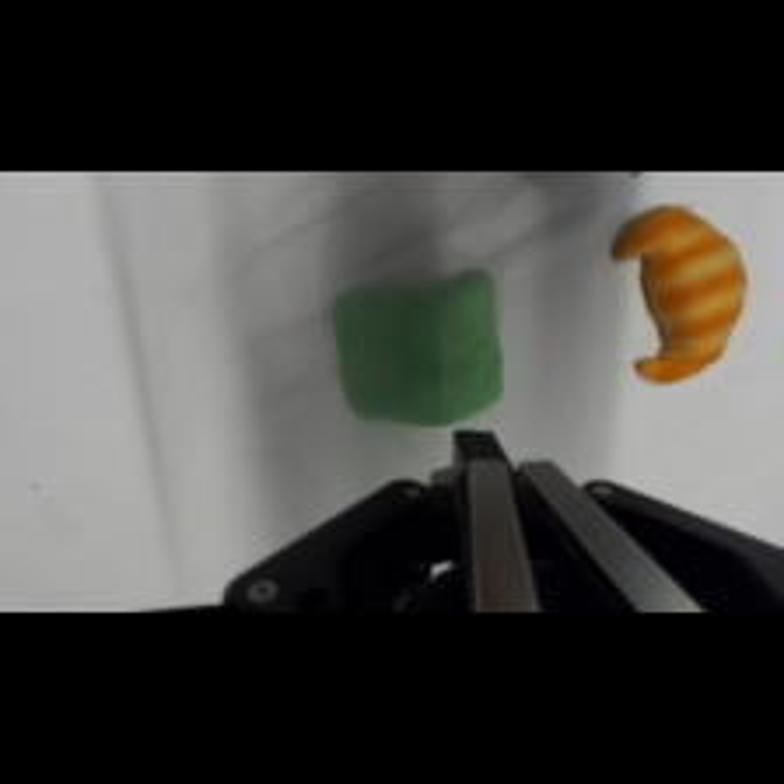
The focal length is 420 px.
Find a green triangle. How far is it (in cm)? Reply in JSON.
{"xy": [421, 351], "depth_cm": 23.4}
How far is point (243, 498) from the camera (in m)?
0.288
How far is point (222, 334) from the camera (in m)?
0.259
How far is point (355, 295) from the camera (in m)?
0.250
